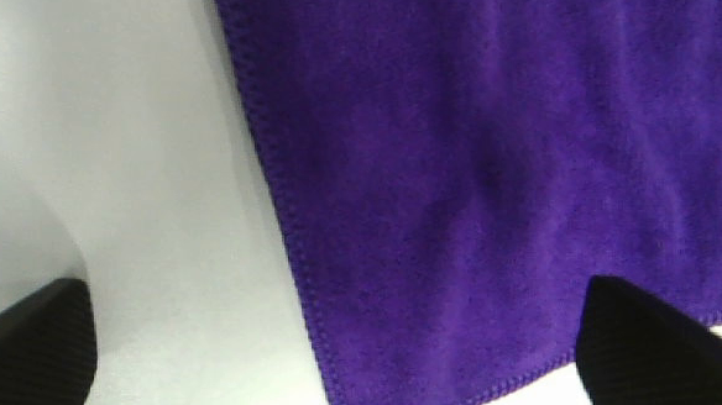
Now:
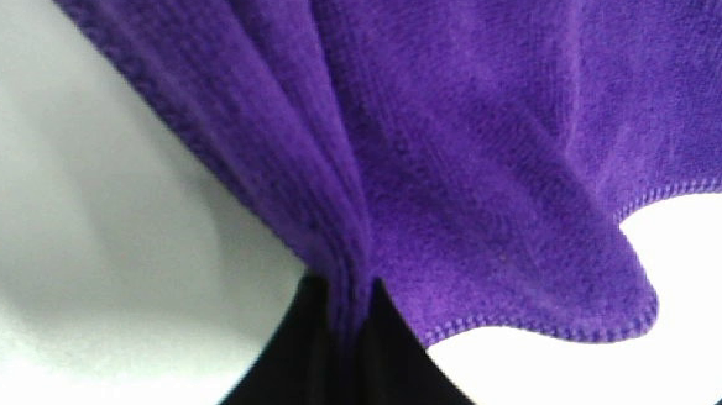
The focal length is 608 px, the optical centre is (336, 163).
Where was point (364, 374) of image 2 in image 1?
on the gripper
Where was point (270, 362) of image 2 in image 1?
on the gripper
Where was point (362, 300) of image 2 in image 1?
on the gripper
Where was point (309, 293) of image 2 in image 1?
on the gripper
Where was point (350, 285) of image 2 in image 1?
on the gripper
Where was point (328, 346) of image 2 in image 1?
on the gripper
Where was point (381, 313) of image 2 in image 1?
on the gripper
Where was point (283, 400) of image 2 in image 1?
on the gripper
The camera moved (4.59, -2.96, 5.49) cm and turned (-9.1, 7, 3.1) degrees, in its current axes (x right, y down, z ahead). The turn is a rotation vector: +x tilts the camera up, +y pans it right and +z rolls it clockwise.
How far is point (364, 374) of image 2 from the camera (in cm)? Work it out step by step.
Same point in image 1: it moves with the camera, so can't triangulate
Estimated depth ≈ 8.5 cm
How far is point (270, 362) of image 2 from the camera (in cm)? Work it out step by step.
Same point in image 1: it moves with the camera, so can't triangulate
Estimated depth ≈ 8.6 cm
